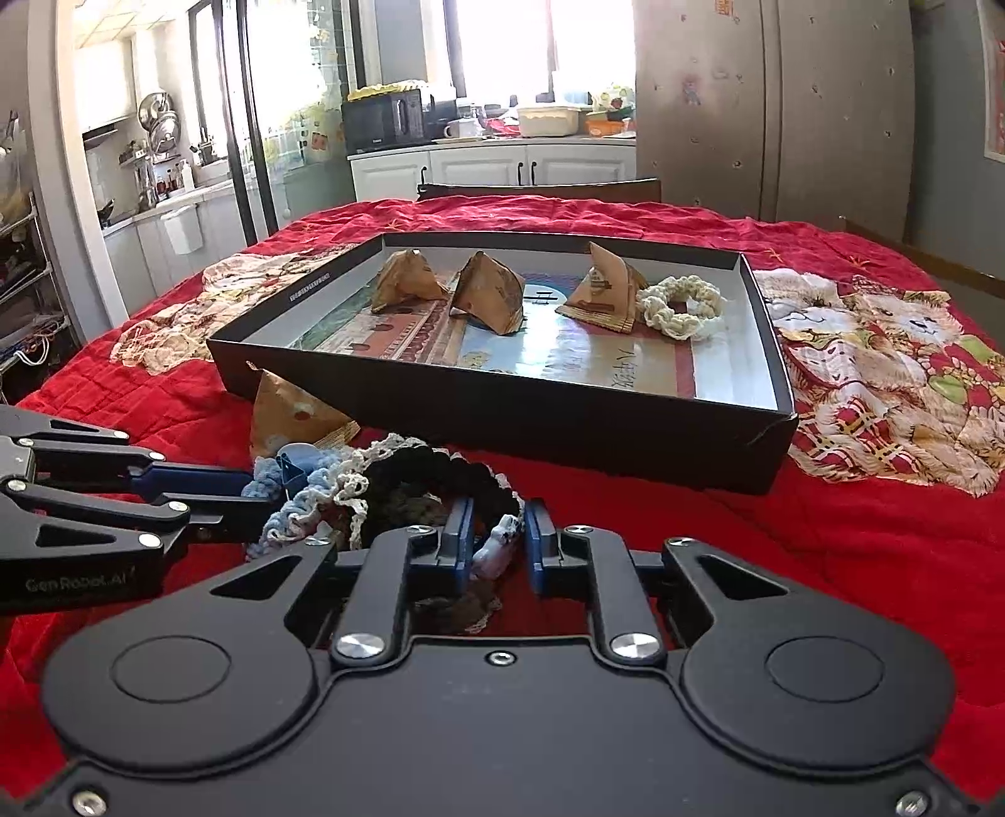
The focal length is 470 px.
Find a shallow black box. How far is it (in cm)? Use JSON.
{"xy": [727, 435], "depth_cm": 16.4}
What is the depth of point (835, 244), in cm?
45.8
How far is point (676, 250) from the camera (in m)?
0.334
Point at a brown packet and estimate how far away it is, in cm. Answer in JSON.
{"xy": [605, 296], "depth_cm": 29.0}
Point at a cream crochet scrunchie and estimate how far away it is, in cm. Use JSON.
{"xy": [654, 301], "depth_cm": 28.0}
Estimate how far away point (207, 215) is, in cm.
229.1
